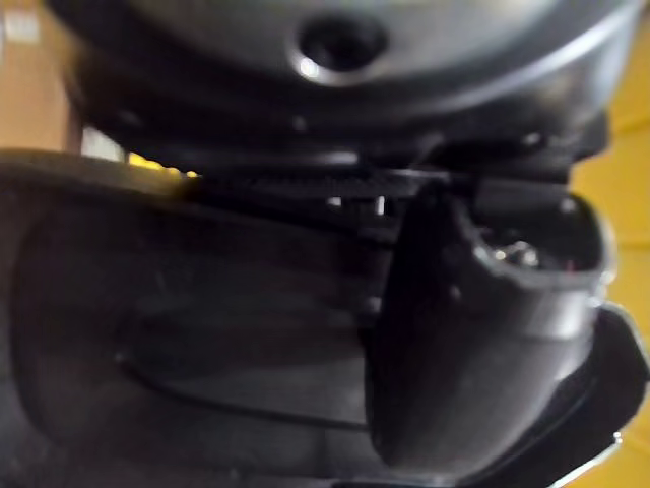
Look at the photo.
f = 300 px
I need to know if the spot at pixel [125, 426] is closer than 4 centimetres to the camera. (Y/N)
N
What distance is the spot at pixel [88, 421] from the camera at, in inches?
3.8 inches
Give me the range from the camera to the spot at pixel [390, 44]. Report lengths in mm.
39 millimetres
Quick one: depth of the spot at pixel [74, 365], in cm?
9.4 centimetres
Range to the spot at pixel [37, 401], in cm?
9.4 centimetres
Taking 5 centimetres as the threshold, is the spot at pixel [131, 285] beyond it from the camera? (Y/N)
Y
